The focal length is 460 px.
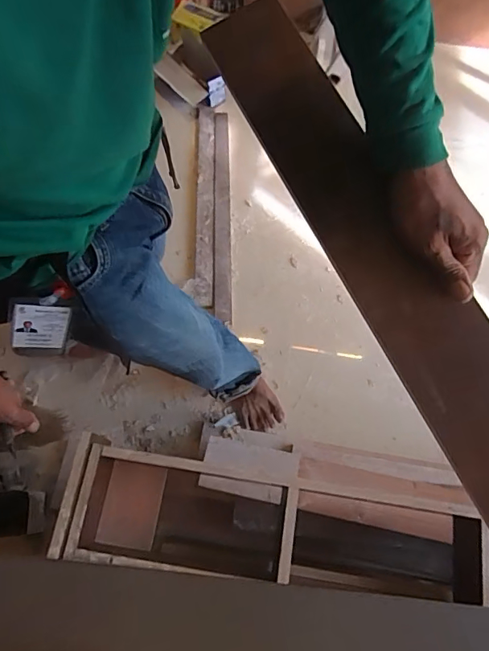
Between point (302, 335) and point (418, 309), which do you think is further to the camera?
point (302, 335)

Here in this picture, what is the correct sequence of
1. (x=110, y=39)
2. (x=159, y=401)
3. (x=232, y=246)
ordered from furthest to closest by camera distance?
(x=232, y=246) → (x=159, y=401) → (x=110, y=39)

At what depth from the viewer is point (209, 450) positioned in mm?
1055

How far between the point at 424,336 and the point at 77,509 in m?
0.694

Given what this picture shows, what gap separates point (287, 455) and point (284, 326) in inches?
13.97

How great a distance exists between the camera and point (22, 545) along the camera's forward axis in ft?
3.386

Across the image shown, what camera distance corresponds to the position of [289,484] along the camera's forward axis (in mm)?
864

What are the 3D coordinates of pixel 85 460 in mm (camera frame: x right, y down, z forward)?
(-295, 252, 854)

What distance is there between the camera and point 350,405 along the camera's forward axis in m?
1.206

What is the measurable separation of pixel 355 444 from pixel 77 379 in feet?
2.412

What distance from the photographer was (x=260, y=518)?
3.489 ft

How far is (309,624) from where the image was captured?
3.206 feet

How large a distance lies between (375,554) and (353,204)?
85.6 cm

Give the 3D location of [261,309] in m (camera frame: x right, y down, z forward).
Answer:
(0.049, -0.044, 1.290)

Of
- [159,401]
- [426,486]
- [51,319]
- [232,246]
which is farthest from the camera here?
[232,246]

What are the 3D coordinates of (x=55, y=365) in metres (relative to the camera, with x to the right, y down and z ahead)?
(-0.491, 0.103, 1.190)

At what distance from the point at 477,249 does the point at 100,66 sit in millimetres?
349

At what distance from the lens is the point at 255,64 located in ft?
1.749

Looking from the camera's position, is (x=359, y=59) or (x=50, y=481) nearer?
(x=359, y=59)

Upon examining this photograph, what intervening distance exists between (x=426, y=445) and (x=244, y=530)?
1.600 feet

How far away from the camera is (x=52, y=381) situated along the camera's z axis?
117.7cm

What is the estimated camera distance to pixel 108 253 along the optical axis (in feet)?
1.667

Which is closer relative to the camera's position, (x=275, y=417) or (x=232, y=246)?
(x=275, y=417)
